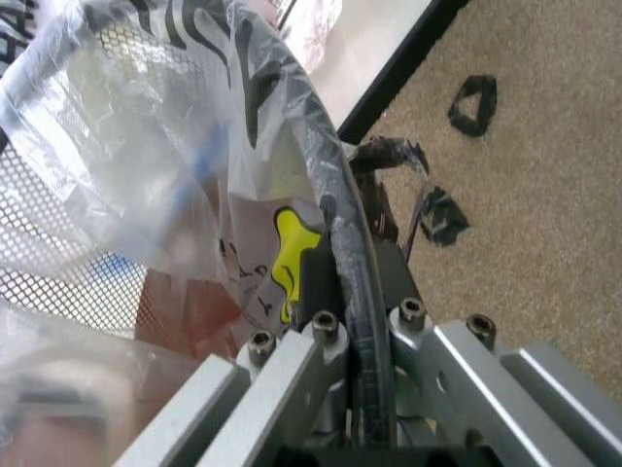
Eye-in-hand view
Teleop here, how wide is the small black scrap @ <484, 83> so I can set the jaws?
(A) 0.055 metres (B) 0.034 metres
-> (A)
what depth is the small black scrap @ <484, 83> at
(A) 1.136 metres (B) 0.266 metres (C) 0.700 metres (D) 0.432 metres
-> (D)
